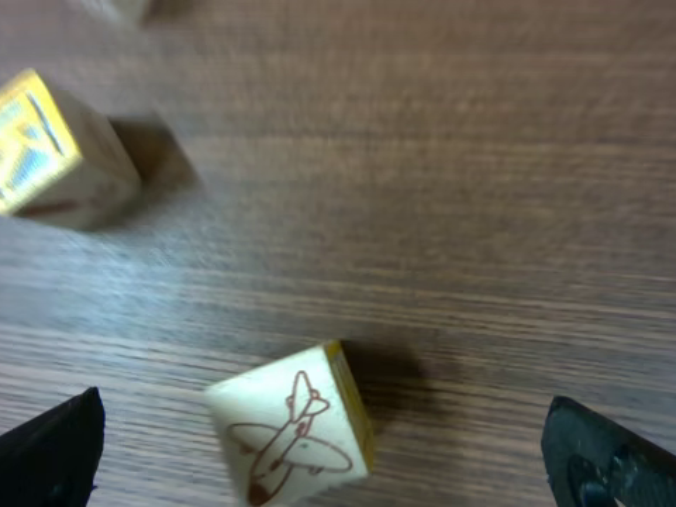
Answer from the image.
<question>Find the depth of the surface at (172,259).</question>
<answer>Around 14.2 cm.</answer>
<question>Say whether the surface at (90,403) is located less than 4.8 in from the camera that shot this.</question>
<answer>Yes.</answer>
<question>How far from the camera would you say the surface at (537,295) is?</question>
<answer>Around 12.6 cm.</answer>
